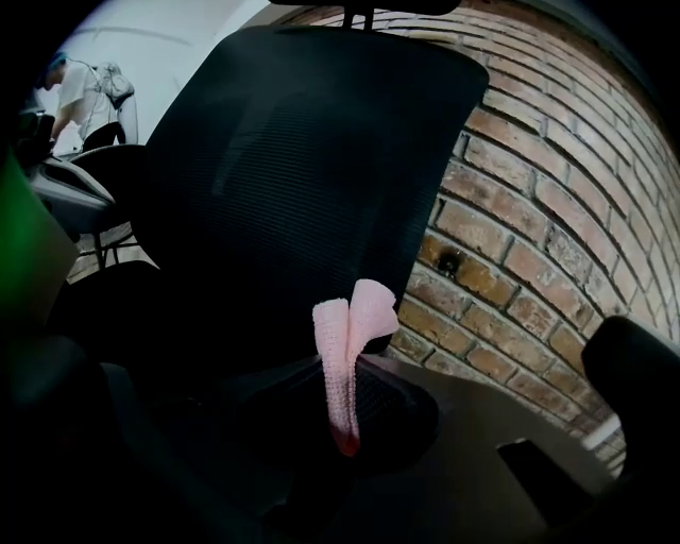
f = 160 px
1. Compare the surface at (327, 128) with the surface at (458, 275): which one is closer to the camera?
the surface at (327, 128)
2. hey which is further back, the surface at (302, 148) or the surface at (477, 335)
the surface at (477, 335)
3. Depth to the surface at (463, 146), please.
18 centimetres
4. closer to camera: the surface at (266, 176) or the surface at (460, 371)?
the surface at (266, 176)
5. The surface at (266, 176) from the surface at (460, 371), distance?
45 centimetres
